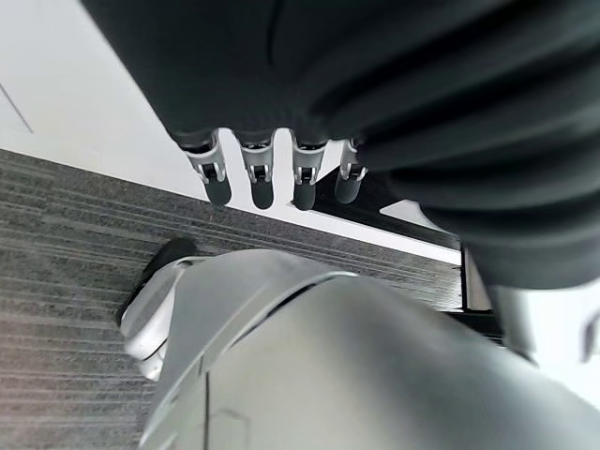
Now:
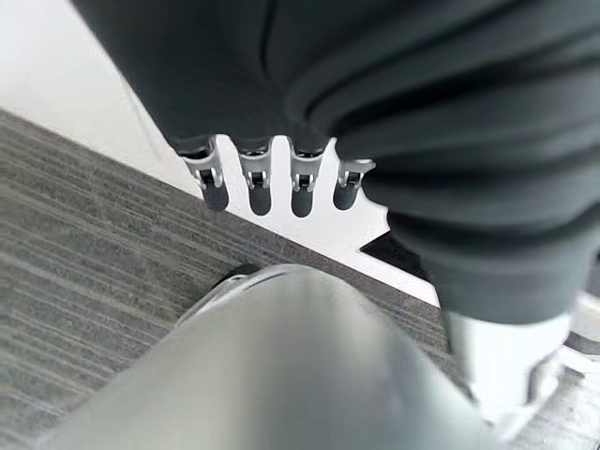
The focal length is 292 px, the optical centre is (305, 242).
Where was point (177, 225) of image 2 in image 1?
[76, 210]
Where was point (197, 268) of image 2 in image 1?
[118, 255]
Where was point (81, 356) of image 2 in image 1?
[4, 388]
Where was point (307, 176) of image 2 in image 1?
moved
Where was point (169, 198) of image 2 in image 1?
[54, 178]
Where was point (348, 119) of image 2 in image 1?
on the gripper
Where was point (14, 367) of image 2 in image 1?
out of view
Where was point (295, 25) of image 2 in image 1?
on the gripper
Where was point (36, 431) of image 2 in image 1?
out of view
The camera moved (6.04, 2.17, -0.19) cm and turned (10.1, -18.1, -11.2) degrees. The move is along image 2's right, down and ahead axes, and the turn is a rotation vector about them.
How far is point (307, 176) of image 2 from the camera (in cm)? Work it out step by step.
Same point in image 1: it moved, so can't triangulate
Depth by eye ≈ 18.0 cm
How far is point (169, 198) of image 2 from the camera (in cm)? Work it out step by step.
Same point in image 1: (54, 178)
Lens distortion: small
Without the rotation = (54, 178) rotated by (-10.1, 18.1, 11.2) degrees = (196, 207)
Disparity in x = 196 - 169 = 27 px
Pixels from centre = 196 - 305 = -109 px
Depth = (focal length * move right - pixels from centre * move ahead) / disparity = (292 * 6.04 - (-109) * (-0.19)) / 27 = (1763.68 - 20.71) / 27 = 1742.97 / 27 = 64.6 cm
